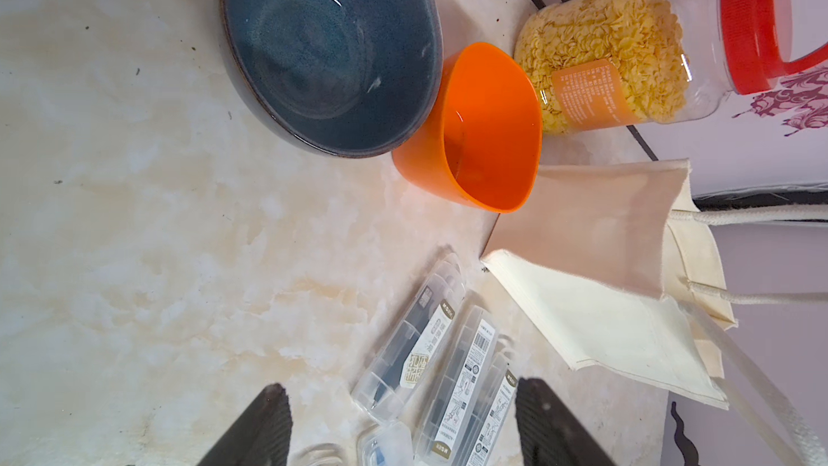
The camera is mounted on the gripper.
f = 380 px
Someone sees this photo directly on a screen. Which half, left or right, should they look at to find the part of the canvas bag at (602, 256)? Right.
When the gripper slides sideways to push the orange cup at (471, 155), which side of the gripper trails, left or right, from the camera's view? Left.
Turn this picture through a full turn: is the canvas bag at (602, 256) then on the left or right of it? Right.
